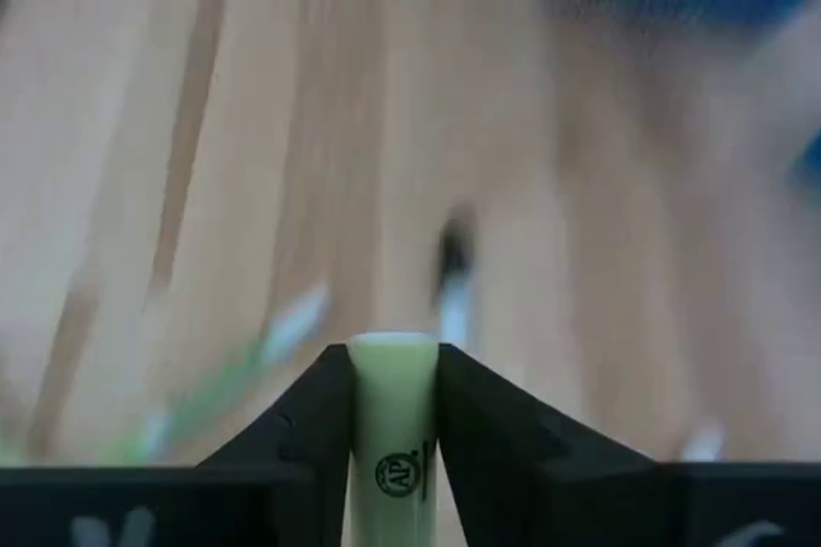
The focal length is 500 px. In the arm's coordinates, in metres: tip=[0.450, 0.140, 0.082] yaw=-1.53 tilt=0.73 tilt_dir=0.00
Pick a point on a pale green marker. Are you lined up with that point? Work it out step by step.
Pale green marker: at (391, 403)
Spot straight below the gripper: (391, 359)
Gap right in the image: about -0.002 m
Gap up in the image: about -0.011 m
Image right, in the arm's axes = (cos(yaw), sin(yaw)) = (cos(-1.53), sin(-1.53)) = (0.041, -0.999)
Image up, in the arm's axes = (-sin(yaw), cos(yaw)) = (0.999, 0.041)
Move = gap right * image right + gap up * image up = -0.002 * (0.041, -0.999) + (-0.011) * (0.999, 0.041) = (-0.011, 0.002) m
Target = tip + move = (0.450, 0.140) + (-0.011, 0.002) = (0.439, 0.142) m
Distance to move = sqrt((-0.011)^2 + 0.002^2) = 0.011 m
Lined up (within 0.02 m)? 0.011 < 0.02, so yes
